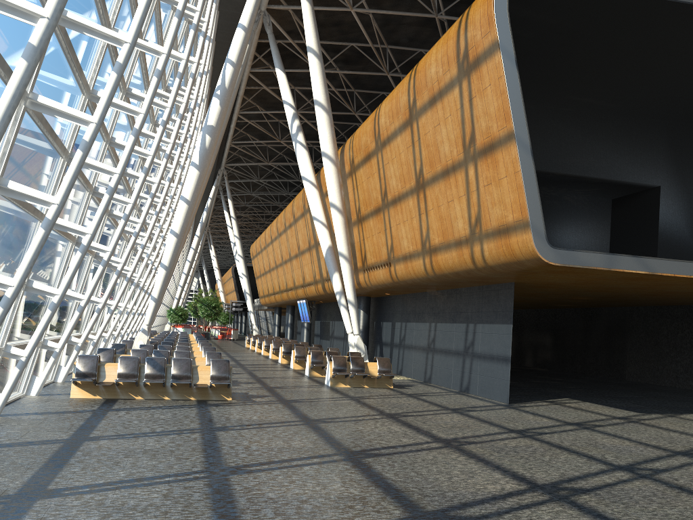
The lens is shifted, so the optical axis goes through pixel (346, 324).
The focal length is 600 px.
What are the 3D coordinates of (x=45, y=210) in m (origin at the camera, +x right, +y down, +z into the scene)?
(-4.94, -1.87, 9.77)

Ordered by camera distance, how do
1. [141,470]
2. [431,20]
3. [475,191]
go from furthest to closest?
1. [431,20]
2. [475,191]
3. [141,470]

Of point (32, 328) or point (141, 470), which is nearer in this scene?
point (141, 470)

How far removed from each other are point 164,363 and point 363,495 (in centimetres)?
783

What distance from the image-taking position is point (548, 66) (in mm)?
14586

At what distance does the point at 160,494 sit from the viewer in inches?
230

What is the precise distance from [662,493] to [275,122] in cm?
4413

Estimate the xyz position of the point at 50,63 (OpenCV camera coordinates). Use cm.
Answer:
(-392, -345, 791)

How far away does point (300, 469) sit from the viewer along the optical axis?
7125 mm

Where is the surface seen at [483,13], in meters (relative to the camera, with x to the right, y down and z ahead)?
(2.50, -5.67, 10.88)

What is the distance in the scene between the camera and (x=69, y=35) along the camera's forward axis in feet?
27.2

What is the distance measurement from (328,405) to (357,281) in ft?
31.0

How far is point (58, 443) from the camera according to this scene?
7874 millimetres

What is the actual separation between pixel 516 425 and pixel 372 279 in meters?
9.64

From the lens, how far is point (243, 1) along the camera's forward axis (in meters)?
23.0

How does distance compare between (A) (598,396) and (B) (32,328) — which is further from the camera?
(A) (598,396)

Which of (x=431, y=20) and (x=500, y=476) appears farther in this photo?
(x=431, y=20)

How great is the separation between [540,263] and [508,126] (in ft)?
8.37

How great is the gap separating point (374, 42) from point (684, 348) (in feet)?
74.6

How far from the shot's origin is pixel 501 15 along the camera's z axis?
10.6 m

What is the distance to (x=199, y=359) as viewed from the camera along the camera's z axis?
1596 centimetres

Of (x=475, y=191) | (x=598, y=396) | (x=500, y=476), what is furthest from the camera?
(x=598, y=396)

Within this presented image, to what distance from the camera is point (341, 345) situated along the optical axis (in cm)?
3070
